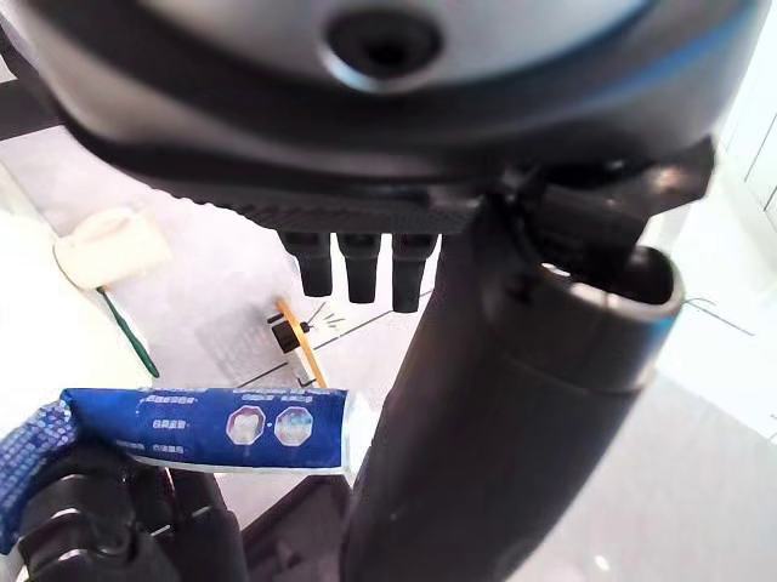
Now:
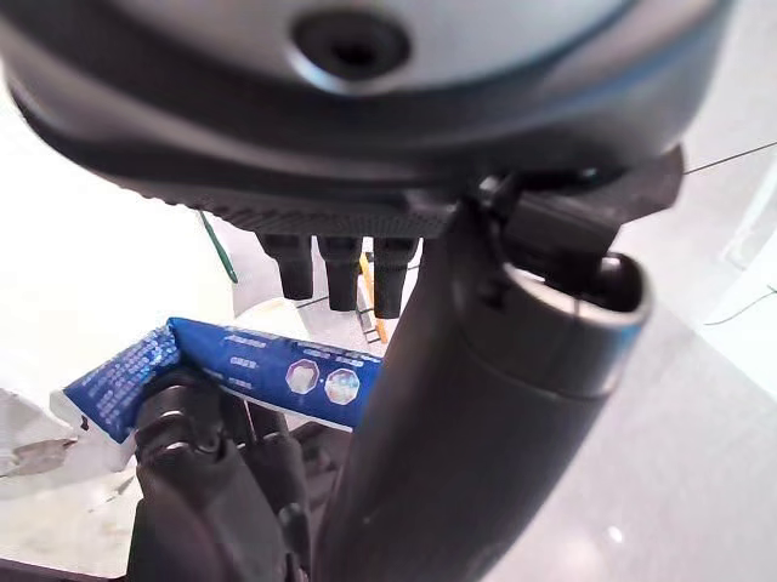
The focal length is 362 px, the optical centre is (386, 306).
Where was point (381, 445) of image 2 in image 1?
on the gripper
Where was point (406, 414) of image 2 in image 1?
on the gripper
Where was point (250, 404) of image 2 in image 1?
moved
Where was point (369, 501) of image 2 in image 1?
on the gripper
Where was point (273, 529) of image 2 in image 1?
out of view
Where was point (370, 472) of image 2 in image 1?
on the gripper
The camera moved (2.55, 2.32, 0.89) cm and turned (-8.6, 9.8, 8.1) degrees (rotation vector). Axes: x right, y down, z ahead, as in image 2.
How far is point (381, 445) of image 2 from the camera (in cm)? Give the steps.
Match in image 1: it moves with the camera, so can't triangulate
Estimated depth ~ 7.0 cm
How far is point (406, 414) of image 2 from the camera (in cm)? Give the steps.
Match in image 1: it moves with the camera, so can't triangulate
Estimated depth ~ 7.7 cm
